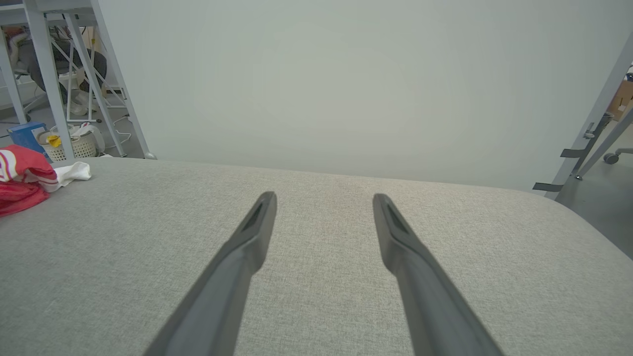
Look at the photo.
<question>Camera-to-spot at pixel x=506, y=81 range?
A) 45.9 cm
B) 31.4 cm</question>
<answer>A</answer>
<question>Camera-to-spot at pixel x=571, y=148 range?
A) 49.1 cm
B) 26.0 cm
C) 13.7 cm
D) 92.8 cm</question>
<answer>A</answer>
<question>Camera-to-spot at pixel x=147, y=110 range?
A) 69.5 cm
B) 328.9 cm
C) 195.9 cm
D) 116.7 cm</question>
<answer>A</answer>
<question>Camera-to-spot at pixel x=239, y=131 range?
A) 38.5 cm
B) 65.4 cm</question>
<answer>B</answer>
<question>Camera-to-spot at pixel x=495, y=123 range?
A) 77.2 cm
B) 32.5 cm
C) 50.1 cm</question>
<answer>C</answer>
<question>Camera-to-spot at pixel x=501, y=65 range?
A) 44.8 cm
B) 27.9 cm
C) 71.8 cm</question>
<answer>A</answer>
